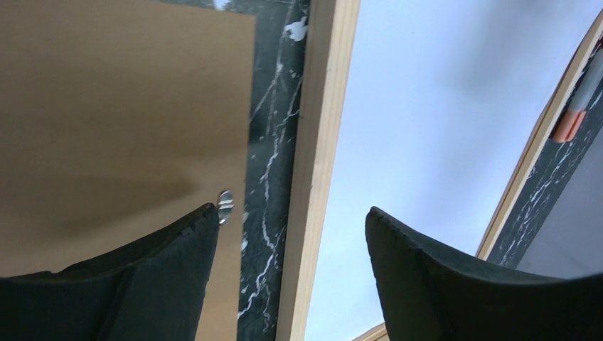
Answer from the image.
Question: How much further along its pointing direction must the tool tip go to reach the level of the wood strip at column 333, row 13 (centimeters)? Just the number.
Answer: 6.7

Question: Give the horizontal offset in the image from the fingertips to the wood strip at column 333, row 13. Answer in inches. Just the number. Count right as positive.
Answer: 0.8

